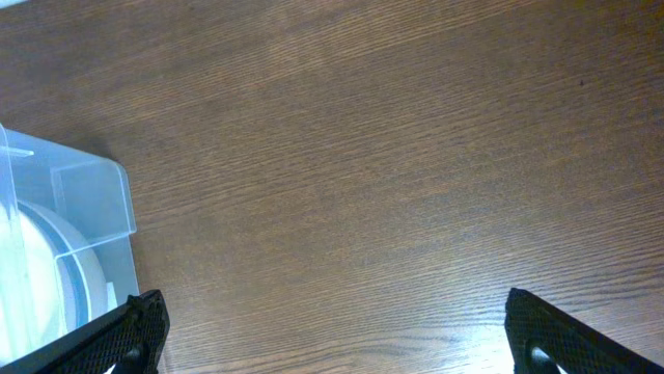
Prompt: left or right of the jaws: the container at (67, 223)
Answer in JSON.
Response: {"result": "left"}

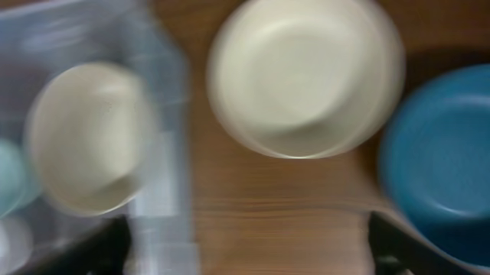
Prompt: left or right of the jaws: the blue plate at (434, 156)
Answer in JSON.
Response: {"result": "right"}

